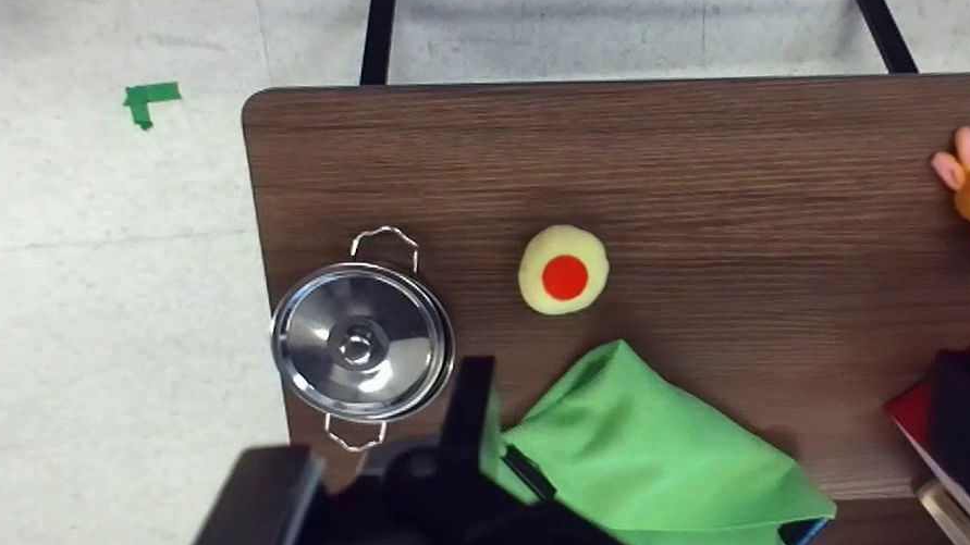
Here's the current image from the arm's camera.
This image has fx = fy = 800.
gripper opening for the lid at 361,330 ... 9.8 cm
